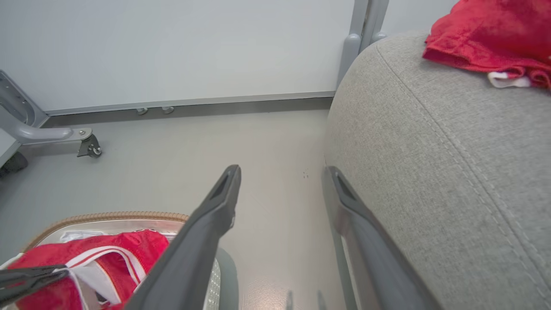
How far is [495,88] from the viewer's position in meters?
0.167

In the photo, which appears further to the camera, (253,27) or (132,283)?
(253,27)

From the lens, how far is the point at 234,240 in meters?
0.464

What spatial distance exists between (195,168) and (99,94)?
393mm

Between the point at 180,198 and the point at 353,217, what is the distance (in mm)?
539

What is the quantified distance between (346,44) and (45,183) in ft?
3.064

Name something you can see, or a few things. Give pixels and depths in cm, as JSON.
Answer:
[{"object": "seat", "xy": [452, 155], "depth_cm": 15.7}]

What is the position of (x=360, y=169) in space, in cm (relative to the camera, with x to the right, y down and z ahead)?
(9.8, 0.0, 25.1)

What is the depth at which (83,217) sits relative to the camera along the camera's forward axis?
0.335 m

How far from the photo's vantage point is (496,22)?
162 mm

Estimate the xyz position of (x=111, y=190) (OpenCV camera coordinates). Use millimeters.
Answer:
(-450, 57, 562)

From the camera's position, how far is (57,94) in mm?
630

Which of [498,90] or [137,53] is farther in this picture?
[137,53]

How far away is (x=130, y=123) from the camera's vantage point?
73.6cm

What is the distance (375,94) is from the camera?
0.243 meters

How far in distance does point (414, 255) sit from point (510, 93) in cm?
15.2

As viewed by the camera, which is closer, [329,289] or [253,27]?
[329,289]

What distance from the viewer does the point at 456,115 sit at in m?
0.169
